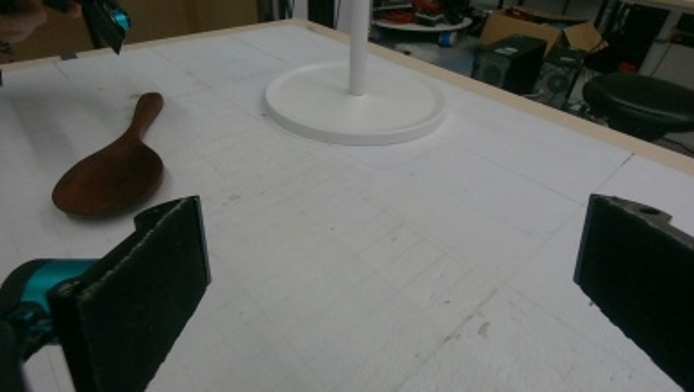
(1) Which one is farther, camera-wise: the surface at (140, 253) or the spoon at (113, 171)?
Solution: the spoon at (113, 171)
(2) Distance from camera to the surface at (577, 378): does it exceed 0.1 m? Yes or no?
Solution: yes
